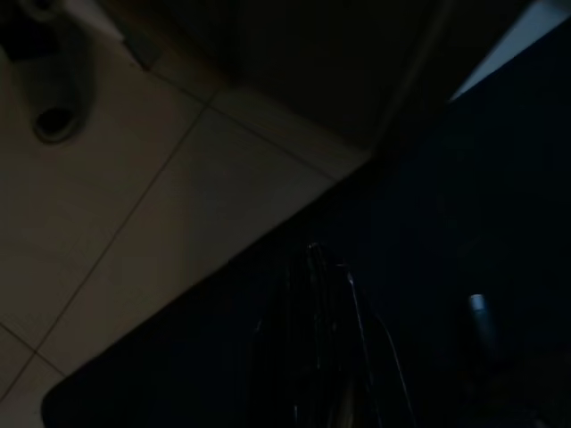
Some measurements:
> Estimate depth: the surface at (93, 296). (Unit: cm) Reply in plain English.
About 71.2 centimetres.
> Estimate depth: the surface at (412, 58). (Unit: cm) Reply in plain English.
About 39.6 centimetres.
> Estimate depth: the surface at (131, 207). (Unit: cm) Reply in plain English.
About 74.7 centimetres.
> Estimate depth: the surface at (303, 127). (Unit: cm) Reply in plain English.
About 76.6 centimetres.
> Estimate depth: the surface at (122, 332). (Unit: cm) Reply in plain English.
About 69.7 centimetres.
